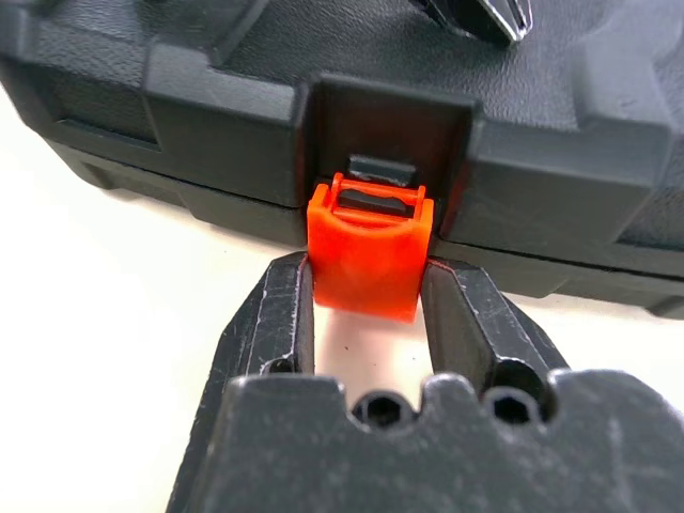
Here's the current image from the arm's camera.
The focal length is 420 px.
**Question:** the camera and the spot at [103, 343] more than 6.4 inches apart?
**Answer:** No

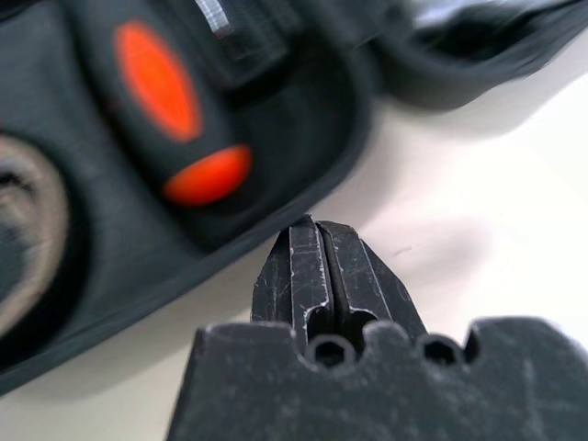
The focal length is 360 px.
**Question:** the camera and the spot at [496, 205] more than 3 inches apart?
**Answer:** Yes

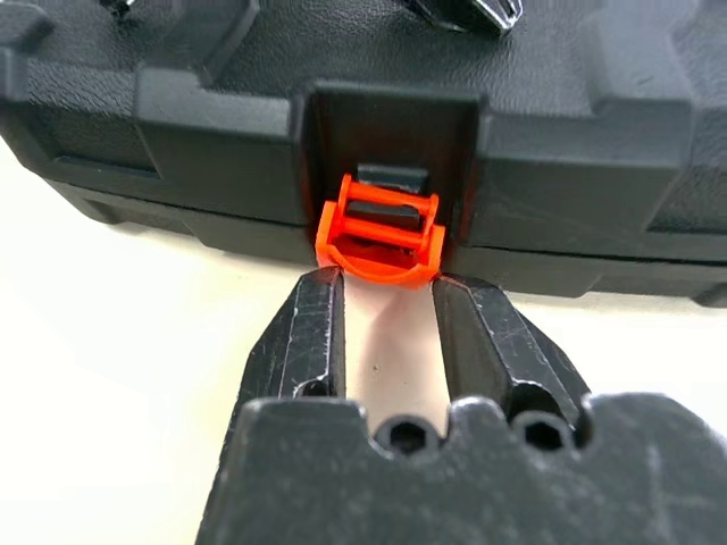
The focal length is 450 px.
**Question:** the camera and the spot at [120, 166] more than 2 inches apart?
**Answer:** Yes

